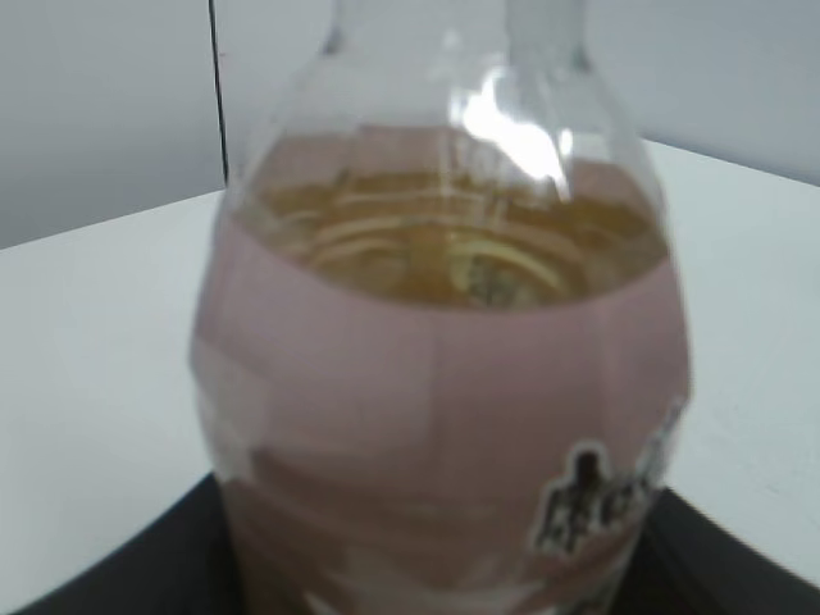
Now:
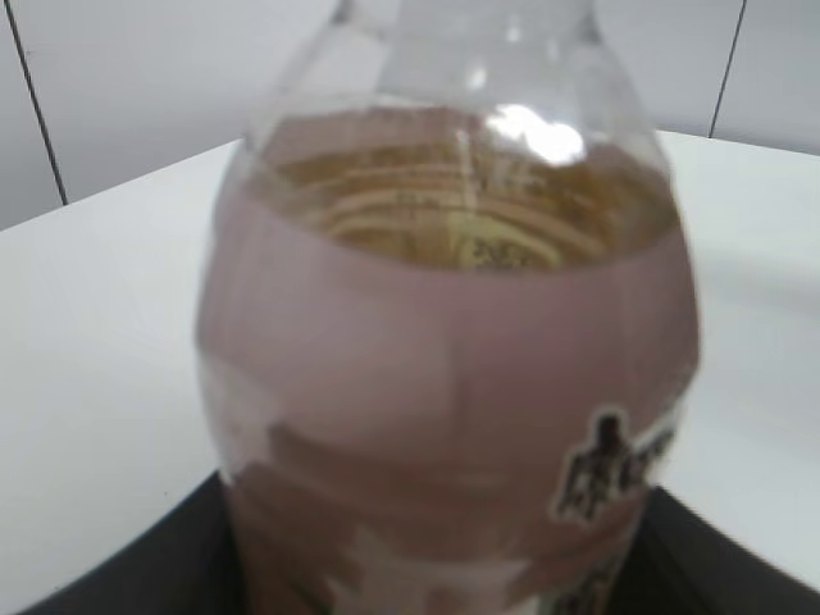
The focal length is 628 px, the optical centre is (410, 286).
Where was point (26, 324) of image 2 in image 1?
[194, 291]
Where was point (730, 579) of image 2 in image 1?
on the gripper
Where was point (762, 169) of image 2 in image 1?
out of view
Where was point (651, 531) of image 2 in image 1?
on the gripper
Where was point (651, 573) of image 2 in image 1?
on the gripper
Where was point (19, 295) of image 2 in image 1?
[190, 263]
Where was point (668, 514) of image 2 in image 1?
on the gripper
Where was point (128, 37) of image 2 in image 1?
[310, 40]
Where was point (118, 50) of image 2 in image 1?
[299, 51]
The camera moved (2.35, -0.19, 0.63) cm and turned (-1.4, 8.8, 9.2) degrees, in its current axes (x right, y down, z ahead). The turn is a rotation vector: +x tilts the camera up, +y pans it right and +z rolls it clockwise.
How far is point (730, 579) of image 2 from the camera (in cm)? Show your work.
Same point in image 1: it moves with the camera, so can't triangulate
Estimated depth ≈ 7.1 cm
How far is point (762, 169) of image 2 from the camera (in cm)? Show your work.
Same point in image 1: out of view, so can't triangulate
Estimated depth ≈ 49.3 cm
